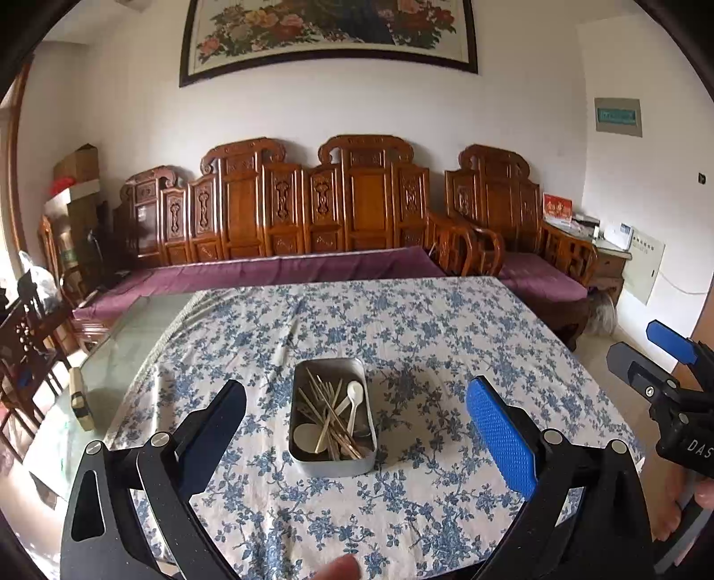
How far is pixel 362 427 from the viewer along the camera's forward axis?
404 mm

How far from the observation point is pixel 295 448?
1.100ft

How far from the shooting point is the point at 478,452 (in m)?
0.348

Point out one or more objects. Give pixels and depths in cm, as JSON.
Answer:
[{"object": "white plastic spoon", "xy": [354, 395], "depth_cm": 44.0}]

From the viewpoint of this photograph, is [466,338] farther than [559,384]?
Yes

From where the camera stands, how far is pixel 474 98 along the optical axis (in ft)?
4.147

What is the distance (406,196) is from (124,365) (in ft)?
4.806

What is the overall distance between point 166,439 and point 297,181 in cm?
149.5

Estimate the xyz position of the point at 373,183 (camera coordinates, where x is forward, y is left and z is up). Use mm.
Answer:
(1414, -92, 580)

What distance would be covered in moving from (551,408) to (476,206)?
52.50 inches

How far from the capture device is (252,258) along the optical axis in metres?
1.423

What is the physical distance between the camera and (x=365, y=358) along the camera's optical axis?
0.565 metres

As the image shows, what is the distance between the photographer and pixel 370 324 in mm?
678

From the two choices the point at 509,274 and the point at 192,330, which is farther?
the point at 509,274

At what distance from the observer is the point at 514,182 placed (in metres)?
1.429

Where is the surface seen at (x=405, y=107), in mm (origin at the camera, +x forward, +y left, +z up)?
(1299, -275, 1045)

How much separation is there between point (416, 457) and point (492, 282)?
716 mm

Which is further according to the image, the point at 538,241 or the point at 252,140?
the point at 538,241
